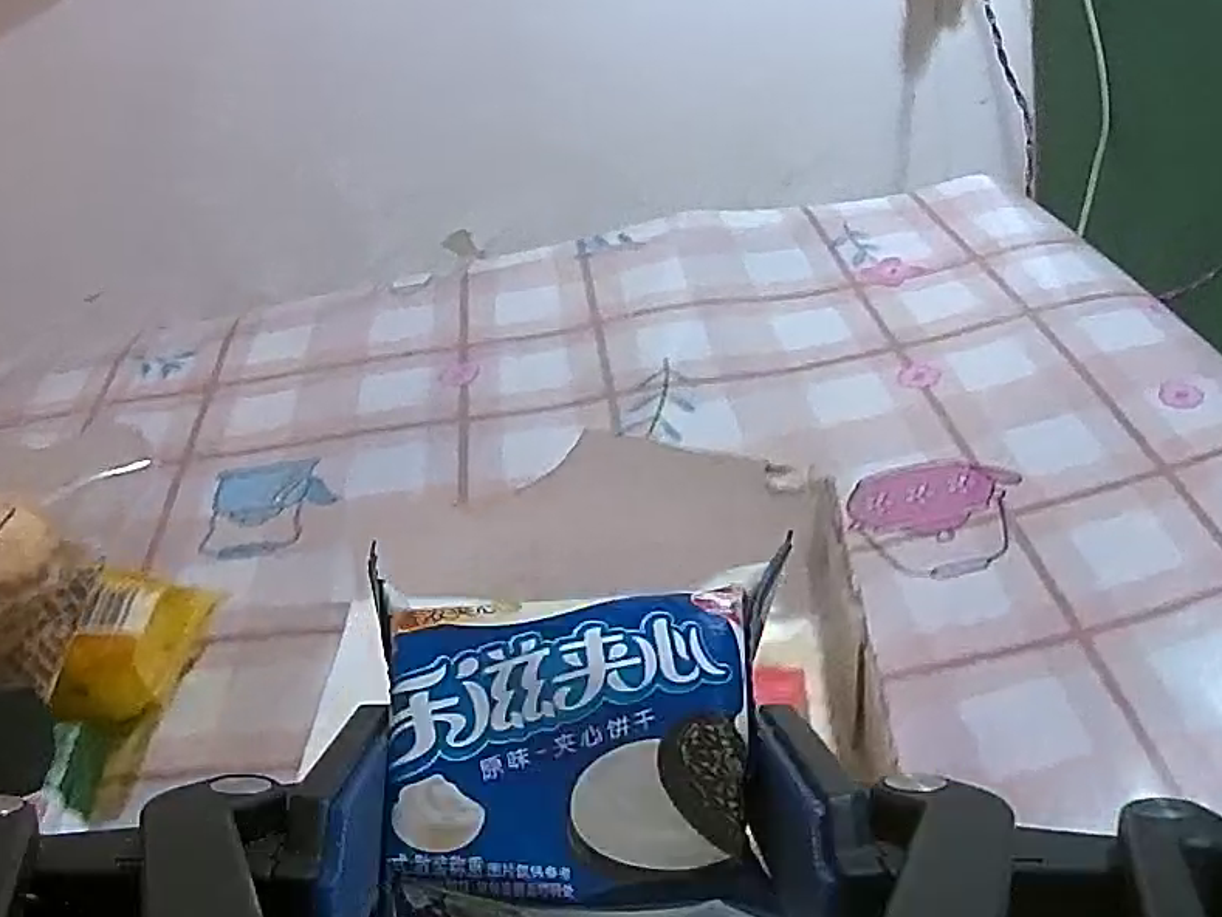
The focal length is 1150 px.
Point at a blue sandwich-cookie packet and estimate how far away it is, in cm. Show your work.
Pixel: (566, 741)
Edge pixels: (388, 750), (752, 734)
Size in the image = √((752 − 388)² + (750 − 734)²) = 364 px
True size ≈ 4.0 cm
Depth = focal length × true size / size in the image = 1150 × 4.0 / 364 = 12.6 cm
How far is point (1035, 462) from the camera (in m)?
0.399
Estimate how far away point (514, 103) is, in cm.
104.7
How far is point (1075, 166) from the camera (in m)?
1.067
